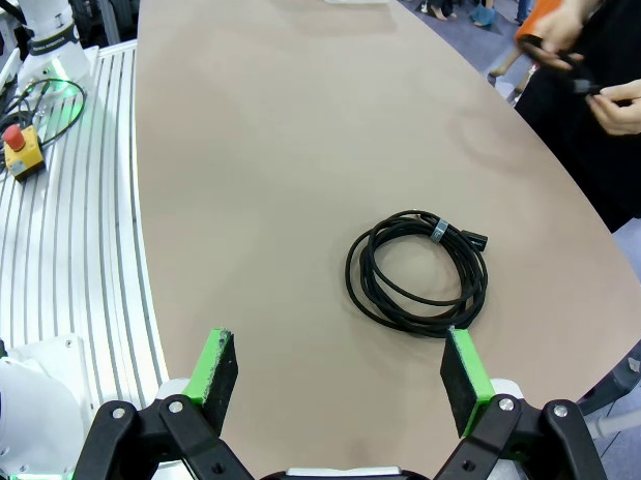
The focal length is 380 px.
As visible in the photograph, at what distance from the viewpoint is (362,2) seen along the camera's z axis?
2.364ft

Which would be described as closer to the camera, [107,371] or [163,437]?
[163,437]

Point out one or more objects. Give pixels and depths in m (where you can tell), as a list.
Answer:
- table (253, 143): 0.450 m
- coiled cable (416, 269)

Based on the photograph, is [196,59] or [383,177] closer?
[383,177]

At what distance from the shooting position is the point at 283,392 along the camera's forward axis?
0.30 m

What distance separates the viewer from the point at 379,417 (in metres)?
0.29

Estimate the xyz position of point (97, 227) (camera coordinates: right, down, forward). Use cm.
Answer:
(-35.9, -2.2, 53.1)

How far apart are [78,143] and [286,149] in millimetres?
487

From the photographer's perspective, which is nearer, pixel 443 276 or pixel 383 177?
pixel 443 276

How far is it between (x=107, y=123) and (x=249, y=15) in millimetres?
363

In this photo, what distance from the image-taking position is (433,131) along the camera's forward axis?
0.50m

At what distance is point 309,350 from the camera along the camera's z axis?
12.65 inches

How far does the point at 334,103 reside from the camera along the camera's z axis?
1.665 feet

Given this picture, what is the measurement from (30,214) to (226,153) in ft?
1.39

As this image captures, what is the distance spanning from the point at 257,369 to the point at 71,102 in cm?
77.6

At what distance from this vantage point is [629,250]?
5.306 feet

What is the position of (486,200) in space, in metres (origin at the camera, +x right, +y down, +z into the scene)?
(0.208, -0.051, 0.439)

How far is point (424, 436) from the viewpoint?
0.939ft
